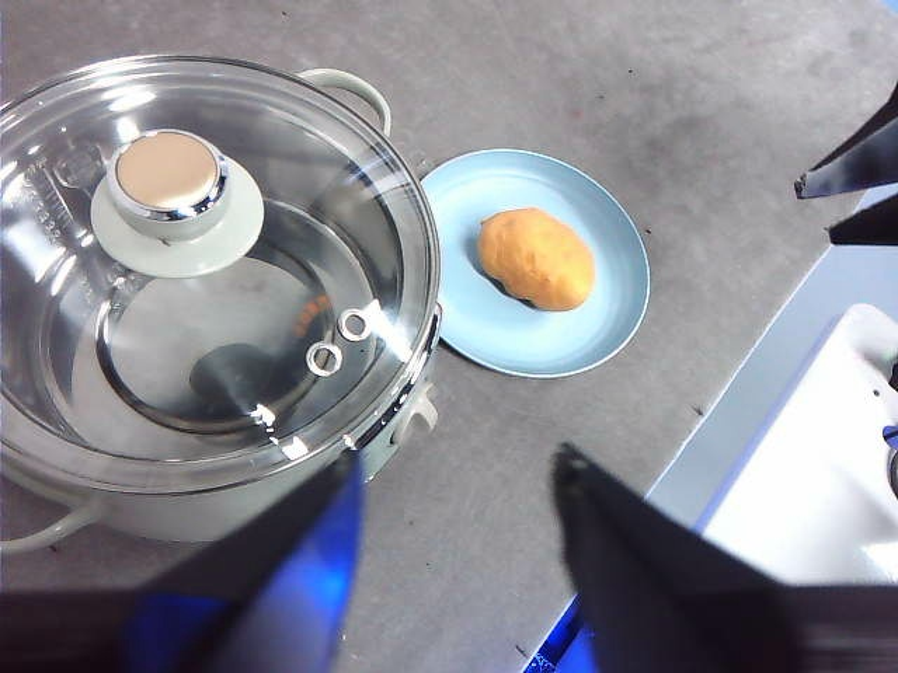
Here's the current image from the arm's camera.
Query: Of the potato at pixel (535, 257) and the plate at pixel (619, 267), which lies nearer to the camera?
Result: the potato
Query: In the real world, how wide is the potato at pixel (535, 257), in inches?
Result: 2.5 in
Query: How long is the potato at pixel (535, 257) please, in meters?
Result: 0.094 m
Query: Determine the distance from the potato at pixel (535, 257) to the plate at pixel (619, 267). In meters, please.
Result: 0.104 m
